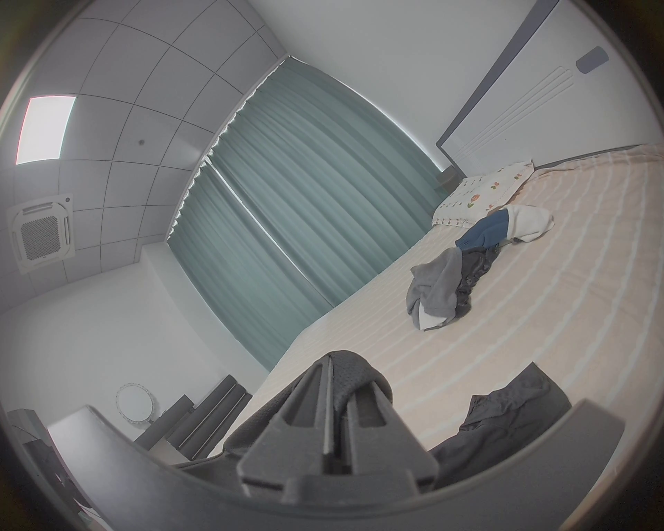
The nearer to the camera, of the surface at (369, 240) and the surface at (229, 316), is the surface at (369, 240).
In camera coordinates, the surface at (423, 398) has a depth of 28 centimeters.
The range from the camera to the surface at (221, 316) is 239 centimeters.
